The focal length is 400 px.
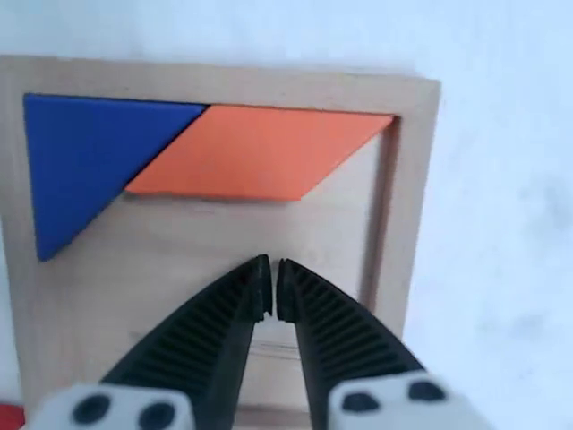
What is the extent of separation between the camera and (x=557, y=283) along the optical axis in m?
0.14

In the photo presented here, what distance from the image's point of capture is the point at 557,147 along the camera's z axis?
12.6 centimetres

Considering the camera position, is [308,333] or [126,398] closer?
[126,398]

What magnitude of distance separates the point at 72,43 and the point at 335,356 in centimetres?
11.3

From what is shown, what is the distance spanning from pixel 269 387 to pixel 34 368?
78 millimetres

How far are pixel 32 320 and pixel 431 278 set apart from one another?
130 millimetres

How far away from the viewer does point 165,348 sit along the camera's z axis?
9.0 cm

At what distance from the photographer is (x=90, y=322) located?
13.5 centimetres

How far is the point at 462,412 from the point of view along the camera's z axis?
71 millimetres

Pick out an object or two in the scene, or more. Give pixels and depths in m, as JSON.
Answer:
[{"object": "square wooden tray", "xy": [412, 180], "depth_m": 0.119}, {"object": "blue triangle", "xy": [81, 161], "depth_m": 0.115}]

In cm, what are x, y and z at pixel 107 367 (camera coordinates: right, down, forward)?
(-6.5, 5.2, 14.0)

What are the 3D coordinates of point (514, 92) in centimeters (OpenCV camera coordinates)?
(6.6, -3.7, 12.2)

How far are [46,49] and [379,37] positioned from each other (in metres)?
0.10

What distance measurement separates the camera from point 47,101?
0.11 meters

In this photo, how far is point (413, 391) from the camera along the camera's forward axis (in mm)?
75

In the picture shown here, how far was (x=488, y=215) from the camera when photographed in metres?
0.13

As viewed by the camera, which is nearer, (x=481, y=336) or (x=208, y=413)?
(x=208, y=413)

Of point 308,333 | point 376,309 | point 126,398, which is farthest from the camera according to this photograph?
point 376,309
